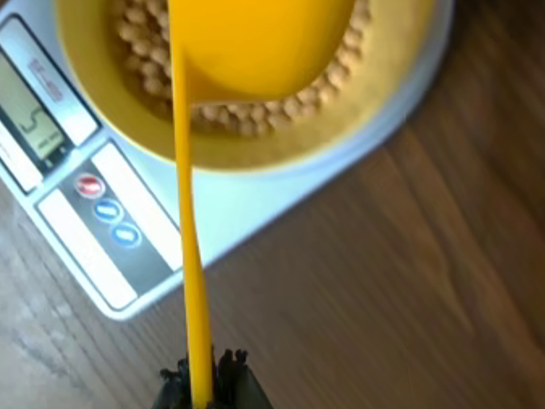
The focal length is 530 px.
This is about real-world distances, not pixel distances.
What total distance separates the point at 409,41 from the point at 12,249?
0.216 metres

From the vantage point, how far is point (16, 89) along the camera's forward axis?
0.234 metres

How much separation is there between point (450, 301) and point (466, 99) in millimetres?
92

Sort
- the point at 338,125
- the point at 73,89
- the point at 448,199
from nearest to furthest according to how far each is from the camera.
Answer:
the point at 338,125, the point at 73,89, the point at 448,199

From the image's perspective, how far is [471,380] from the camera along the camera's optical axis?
0.262m

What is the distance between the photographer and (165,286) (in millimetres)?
242

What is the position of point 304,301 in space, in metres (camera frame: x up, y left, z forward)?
(-0.048, -0.015, 0.260)

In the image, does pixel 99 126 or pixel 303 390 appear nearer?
pixel 99 126

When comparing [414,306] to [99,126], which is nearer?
[99,126]

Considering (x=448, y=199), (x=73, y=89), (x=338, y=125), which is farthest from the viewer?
(x=448, y=199)

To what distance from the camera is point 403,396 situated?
264 mm

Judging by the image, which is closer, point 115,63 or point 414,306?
point 115,63

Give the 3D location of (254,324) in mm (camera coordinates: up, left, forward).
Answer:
(-60, 10, 263)

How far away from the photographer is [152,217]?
9.31 inches

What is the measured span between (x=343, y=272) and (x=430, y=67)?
0.099 meters

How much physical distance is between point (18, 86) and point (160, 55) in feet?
0.288

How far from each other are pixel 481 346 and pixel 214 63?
20.9 cm

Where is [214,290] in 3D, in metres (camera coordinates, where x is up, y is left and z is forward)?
(-0.043, 0.030, 0.261)

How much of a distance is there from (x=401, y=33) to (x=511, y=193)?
0.108 m

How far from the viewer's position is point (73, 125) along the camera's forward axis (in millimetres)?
233

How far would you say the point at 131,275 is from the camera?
0.799 feet

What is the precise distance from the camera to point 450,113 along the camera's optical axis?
247 mm

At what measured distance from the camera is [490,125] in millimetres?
247
